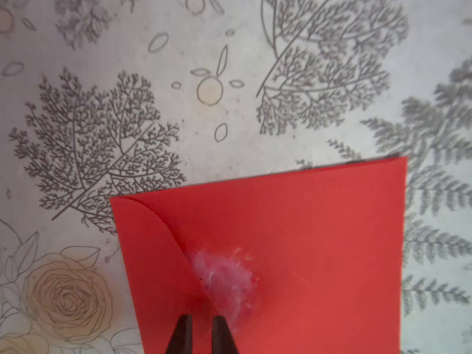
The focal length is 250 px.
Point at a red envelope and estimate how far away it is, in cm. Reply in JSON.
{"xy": [299, 235], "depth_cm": 9.4}
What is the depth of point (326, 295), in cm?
10.0
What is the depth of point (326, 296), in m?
0.10
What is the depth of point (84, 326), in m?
0.10
